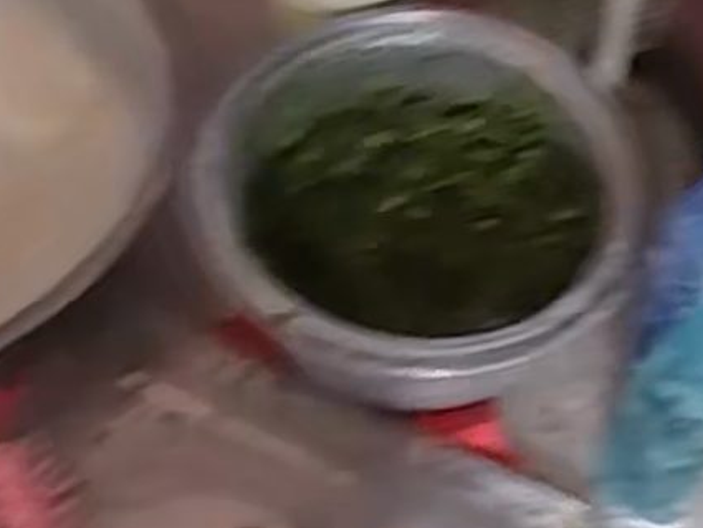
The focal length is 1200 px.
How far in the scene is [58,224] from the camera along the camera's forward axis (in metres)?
0.749

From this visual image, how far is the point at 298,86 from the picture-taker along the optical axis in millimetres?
780

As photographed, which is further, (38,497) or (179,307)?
(179,307)

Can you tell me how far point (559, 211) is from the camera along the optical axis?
2.374ft

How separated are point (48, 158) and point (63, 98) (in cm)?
4.5

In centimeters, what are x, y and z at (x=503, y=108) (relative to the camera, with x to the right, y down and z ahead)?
(9.9, -10.1, 77.3)

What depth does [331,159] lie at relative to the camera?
77.5 centimetres

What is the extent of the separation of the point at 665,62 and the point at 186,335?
1.092 meters

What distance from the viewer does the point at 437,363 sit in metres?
0.619

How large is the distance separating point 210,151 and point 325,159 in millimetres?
92

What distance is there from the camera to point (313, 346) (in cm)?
63.3

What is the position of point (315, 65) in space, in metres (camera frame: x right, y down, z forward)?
(-0.023, -0.129, 0.776)

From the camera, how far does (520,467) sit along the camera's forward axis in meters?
0.706

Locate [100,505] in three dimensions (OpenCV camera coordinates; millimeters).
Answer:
(-146, 141, 721)

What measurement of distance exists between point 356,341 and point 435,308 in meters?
0.107

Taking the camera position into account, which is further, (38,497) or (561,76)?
(561,76)

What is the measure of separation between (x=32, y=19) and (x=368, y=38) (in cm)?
23.8

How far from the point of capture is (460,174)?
2.485 feet

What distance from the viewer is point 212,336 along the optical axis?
74.9 centimetres

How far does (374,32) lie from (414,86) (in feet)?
0.157
